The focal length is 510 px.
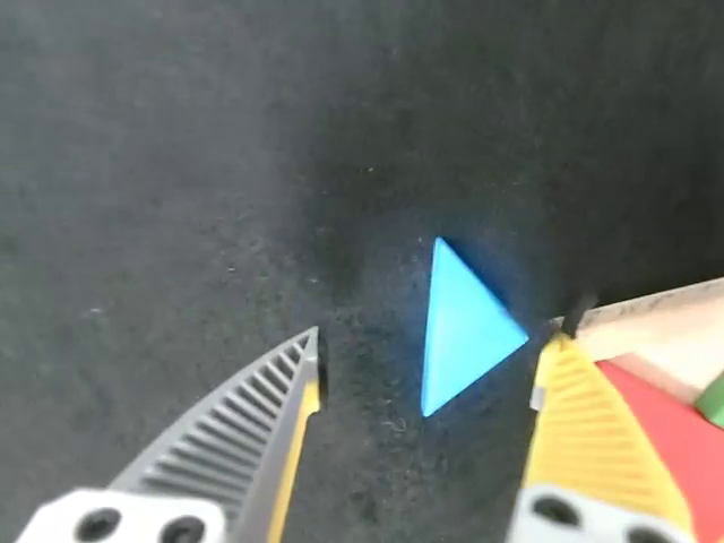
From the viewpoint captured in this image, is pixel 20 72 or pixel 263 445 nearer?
pixel 263 445

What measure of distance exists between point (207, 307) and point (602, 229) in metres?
0.100

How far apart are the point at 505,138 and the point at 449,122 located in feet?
0.043

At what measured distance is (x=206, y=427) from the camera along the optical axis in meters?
0.093

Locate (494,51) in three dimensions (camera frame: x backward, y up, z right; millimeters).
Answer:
(-112, 46, 31)

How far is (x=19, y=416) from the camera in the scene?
146 millimetres

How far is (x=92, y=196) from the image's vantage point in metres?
0.126

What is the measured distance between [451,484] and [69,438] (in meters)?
0.111

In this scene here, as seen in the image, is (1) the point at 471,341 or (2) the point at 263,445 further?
(1) the point at 471,341

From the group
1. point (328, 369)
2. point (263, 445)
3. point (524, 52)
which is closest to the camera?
point (263, 445)

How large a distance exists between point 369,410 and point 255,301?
43mm

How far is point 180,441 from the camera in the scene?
0.089 metres

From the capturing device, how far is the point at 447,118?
117mm

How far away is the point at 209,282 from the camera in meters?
0.132

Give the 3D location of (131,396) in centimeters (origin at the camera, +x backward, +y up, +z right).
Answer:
(-14.3, -3.6, -6.0)

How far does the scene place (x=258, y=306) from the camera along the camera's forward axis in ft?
0.439

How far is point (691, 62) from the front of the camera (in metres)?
0.108

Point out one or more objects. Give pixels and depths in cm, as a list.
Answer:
- light blue triangle (464, 328): 12.7 cm
